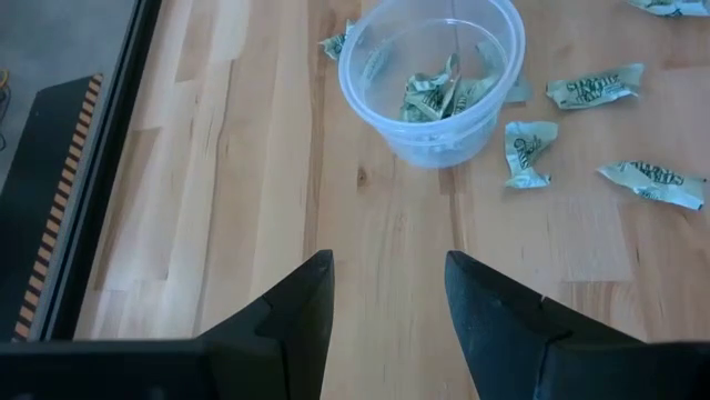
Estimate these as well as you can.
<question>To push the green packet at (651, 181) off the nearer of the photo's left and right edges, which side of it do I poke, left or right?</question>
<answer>left</answer>
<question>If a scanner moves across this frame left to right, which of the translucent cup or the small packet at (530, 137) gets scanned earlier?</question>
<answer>the translucent cup</answer>
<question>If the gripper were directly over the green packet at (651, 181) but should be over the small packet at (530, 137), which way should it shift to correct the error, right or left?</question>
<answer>left</answer>
